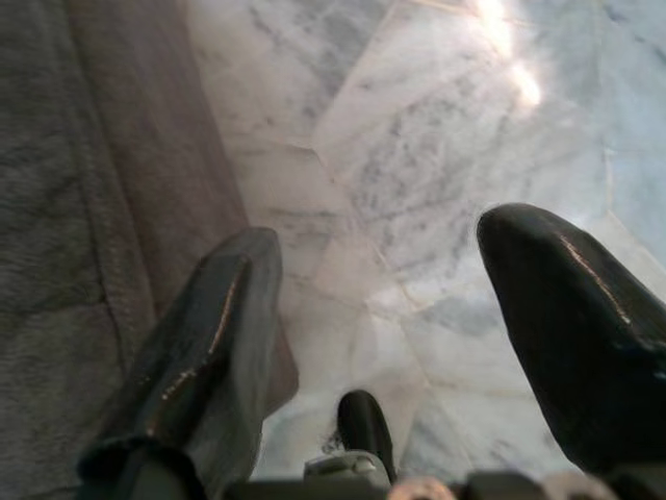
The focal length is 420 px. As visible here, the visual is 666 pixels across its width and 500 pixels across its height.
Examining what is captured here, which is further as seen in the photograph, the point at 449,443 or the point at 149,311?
the point at 449,443

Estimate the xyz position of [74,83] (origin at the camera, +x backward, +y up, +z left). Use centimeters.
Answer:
(-23.1, 8.7, 14.3)

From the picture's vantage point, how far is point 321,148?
74.3 centimetres

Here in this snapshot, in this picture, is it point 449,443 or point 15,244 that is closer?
point 15,244

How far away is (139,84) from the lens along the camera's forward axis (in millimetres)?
350

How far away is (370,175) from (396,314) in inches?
9.21

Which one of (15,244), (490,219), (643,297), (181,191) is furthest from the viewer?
(181,191)

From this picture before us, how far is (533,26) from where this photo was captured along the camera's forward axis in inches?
27.64

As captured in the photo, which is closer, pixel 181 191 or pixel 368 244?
pixel 181 191

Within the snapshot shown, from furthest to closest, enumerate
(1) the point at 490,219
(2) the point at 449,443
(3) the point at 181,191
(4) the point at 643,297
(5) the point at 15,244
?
1. (2) the point at 449,443
2. (3) the point at 181,191
3. (5) the point at 15,244
4. (1) the point at 490,219
5. (4) the point at 643,297

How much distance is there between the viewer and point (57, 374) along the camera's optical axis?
169 mm

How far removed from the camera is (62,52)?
0.772 ft

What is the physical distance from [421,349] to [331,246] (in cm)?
21.9

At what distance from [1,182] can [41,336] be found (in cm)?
7.2

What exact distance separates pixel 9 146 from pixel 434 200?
57.8 centimetres

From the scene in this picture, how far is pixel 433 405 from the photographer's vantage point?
62.6cm

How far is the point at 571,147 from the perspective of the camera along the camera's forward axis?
0.654 metres

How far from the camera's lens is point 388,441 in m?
0.611

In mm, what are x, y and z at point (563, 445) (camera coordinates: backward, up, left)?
(-73, -36, -41)

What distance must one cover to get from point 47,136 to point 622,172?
0.723 meters

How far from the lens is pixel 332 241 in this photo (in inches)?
27.69

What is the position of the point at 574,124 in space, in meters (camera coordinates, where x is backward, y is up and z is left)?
(-0.659, 0.185, -0.382)

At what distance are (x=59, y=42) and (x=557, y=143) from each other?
26.06 inches
